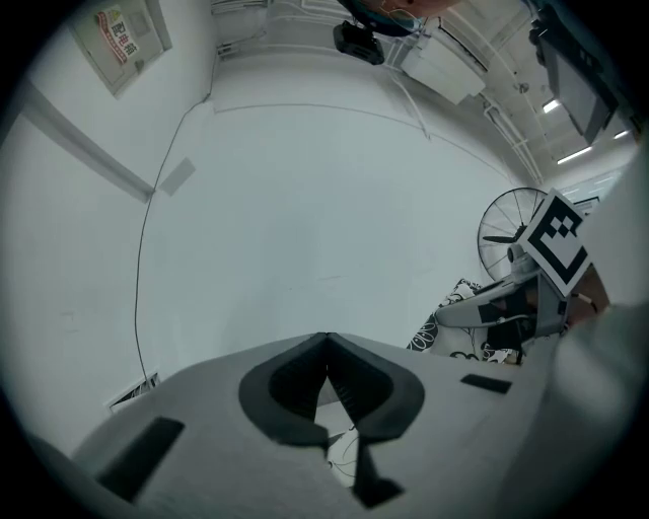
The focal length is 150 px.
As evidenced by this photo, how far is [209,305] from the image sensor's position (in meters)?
0.55

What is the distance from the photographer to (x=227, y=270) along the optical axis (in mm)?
584

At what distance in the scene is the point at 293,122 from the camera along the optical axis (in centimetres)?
72.0

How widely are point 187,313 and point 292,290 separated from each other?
0.50 meters

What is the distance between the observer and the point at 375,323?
0.70m

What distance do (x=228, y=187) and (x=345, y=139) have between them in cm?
70.6

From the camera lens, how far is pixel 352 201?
74.2cm

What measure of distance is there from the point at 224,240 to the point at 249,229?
12.2 cm

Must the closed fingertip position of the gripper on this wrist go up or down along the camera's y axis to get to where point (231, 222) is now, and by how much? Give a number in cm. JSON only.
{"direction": "up", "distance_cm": 21.3}

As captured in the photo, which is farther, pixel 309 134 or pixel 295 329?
pixel 309 134

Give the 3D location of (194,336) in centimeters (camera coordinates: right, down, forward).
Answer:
(-58.3, 34.5, 51.3)

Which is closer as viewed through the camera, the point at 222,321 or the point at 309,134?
the point at 222,321

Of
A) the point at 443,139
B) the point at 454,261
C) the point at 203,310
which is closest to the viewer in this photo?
the point at 203,310

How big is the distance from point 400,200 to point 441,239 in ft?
1.29

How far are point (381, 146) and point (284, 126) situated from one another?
0.62 metres

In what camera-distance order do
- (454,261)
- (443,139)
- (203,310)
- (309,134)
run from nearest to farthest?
1. (203,310)
2. (309,134)
3. (454,261)
4. (443,139)

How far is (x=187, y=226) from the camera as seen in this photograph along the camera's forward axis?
55.5 cm

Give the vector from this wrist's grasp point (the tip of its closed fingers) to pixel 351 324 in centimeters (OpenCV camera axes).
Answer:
(11.3, 25.7, 56.6)

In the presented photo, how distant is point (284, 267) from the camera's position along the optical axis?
0.64 meters

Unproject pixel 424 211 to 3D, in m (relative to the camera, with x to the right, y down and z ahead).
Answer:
(0.624, -0.299, 0.848)

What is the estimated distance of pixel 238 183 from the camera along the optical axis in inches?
24.69

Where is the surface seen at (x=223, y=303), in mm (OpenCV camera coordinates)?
(-430, 191, 564)

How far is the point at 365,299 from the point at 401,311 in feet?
0.75

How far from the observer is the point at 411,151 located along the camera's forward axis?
89.4cm

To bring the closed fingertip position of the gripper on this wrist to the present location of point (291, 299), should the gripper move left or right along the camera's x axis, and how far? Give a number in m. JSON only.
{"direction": "left", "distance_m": 0.152}

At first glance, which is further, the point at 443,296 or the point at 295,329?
the point at 443,296

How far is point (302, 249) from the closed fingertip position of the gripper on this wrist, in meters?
0.57
